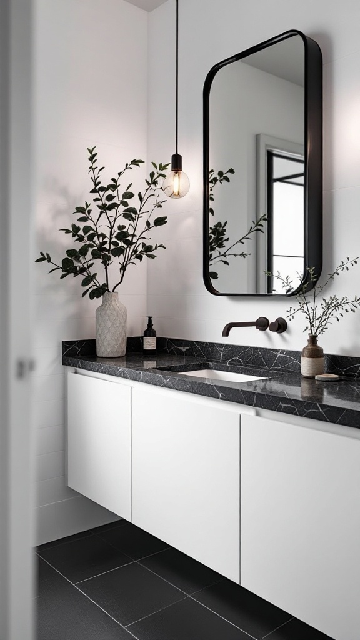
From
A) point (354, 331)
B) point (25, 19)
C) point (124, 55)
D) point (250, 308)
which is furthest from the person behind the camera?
point (124, 55)

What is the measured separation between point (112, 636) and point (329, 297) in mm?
1416

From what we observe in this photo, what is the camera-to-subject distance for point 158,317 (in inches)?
112

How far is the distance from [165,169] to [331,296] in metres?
1.20

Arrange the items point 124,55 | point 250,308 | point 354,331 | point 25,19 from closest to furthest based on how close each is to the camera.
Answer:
point 25,19 < point 354,331 < point 250,308 < point 124,55

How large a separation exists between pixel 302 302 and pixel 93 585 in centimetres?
139

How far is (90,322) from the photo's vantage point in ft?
8.79

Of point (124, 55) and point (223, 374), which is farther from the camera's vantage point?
point (124, 55)

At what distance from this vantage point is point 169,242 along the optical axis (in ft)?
9.11

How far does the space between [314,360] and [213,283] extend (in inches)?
27.9

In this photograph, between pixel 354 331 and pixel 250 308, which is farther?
pixel 250 308

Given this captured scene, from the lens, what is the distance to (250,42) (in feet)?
7.60

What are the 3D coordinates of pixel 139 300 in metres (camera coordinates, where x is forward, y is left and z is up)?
(2.90, 0.22, 0.10)

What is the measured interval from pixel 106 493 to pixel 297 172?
156 centimetres

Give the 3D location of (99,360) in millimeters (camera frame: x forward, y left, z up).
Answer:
(2451, 370, -186)

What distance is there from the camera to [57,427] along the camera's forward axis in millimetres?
2586

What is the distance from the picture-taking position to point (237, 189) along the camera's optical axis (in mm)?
2326

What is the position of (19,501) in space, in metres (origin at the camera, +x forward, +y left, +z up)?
(0.64, 0.19, -0.22)

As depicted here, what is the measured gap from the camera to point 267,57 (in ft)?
7.18

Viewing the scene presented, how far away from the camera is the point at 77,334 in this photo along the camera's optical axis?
8.63 ft

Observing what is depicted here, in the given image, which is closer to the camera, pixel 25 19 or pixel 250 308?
pixel 25 19

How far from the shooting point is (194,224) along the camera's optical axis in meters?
2.62

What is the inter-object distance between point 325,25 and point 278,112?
0.34 m
